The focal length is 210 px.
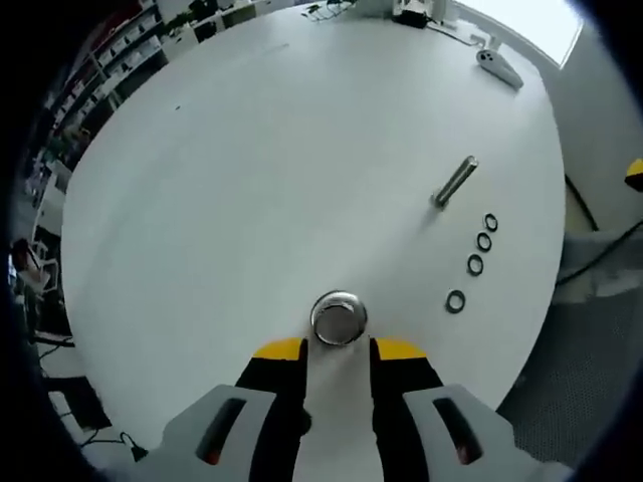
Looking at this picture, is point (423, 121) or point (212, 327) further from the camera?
point (423, 121)

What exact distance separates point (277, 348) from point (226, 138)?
0.225 meters

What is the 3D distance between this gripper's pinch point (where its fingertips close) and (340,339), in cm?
1.0

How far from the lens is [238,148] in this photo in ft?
0.630

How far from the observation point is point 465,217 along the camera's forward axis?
165 mm

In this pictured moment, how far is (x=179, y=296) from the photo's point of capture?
0.150 metres

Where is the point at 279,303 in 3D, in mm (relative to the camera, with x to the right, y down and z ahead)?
(-40, 43, 149)

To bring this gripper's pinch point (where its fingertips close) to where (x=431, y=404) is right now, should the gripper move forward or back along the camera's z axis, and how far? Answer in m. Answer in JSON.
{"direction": "back", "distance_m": 0.076}

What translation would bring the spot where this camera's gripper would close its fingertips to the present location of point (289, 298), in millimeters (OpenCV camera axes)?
(-30, -12, 25)

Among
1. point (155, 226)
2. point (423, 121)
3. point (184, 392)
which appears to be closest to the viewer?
point (184, 392)

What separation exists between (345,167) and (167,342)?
0.769 ft

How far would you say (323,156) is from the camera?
0.605 feet

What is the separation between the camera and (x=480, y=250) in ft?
0.513

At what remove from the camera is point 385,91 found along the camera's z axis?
0.217 m

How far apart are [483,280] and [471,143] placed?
0.161m

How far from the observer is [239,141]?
0.195m

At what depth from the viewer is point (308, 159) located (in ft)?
0.602

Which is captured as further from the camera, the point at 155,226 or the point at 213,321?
the point at 155,226

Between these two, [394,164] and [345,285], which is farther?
[394,164]

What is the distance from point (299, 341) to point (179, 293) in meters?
0.132

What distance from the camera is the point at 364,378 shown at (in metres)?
0.132

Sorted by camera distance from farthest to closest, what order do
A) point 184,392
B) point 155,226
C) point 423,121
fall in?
point 423,121, point 155,226, point 184,392

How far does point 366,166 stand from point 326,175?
1.46 inches

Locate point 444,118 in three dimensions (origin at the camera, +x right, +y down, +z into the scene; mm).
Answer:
(135, -156, 203)

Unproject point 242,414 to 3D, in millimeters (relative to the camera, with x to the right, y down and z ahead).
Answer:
(-28, 51, 45)

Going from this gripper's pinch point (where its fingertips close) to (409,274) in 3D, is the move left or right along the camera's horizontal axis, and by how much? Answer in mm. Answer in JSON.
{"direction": "right", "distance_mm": 58}

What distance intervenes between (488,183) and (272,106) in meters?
0.262
